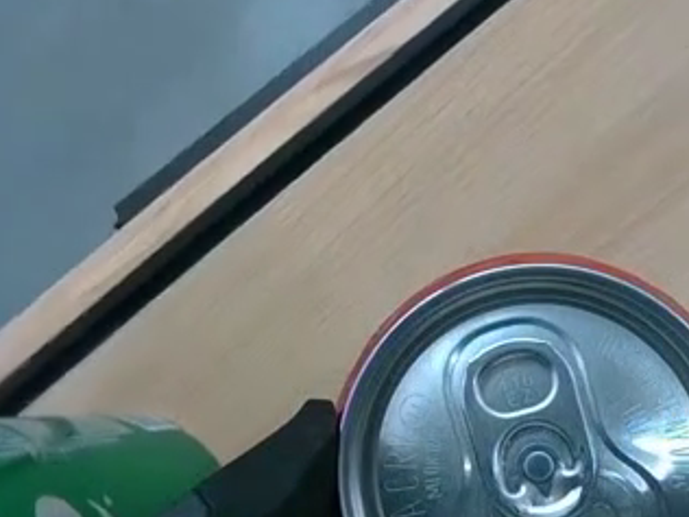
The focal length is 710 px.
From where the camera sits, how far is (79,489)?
0.432ft

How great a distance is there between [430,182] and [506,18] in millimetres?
60

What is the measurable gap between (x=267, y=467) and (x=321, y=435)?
0.036 ft

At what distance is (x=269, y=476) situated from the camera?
77 millimetres

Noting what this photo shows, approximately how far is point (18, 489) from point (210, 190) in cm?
16.4

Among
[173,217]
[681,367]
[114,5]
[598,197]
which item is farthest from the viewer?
[114,5]

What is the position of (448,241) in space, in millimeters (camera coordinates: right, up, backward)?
(33, 5, -222)

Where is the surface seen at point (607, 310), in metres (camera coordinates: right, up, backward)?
(0.034, -0.007, -0.087)

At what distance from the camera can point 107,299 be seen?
260 mm

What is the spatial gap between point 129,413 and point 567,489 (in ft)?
0.568

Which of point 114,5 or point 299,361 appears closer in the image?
point 299,361

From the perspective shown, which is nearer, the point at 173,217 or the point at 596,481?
the point at 596,481

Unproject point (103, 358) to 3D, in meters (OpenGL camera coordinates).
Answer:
(-0.075, -0.032, -0.234)

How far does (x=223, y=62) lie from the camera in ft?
4.184

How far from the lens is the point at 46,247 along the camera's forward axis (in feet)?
4.190

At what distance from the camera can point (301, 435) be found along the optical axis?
0.293ft

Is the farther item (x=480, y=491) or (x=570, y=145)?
(x=570, y=145)

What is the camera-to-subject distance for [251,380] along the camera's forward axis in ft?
0.739

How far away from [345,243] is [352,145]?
3.2cm

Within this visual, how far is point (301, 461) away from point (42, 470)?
0.223ft

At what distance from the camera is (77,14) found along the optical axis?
135.4cm

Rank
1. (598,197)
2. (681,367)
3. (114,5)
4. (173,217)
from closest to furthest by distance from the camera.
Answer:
(681,367)
(598,197)
(173,217)
(114,5)

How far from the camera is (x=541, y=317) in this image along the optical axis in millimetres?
89
